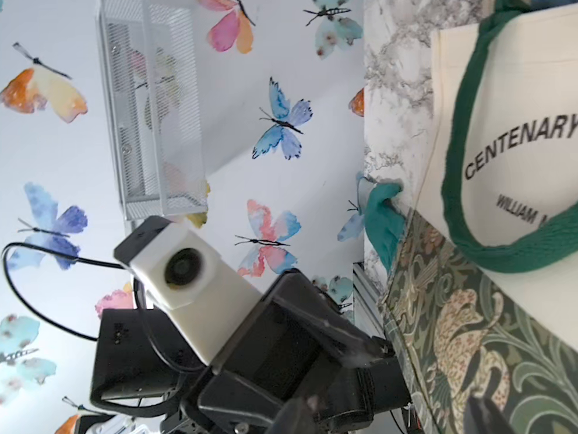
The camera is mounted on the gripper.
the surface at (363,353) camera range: 208 mm
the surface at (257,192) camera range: 776 mm
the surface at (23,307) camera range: 777 mm
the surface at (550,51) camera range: 178 mm
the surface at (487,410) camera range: 78 mm
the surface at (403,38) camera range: 492 mm
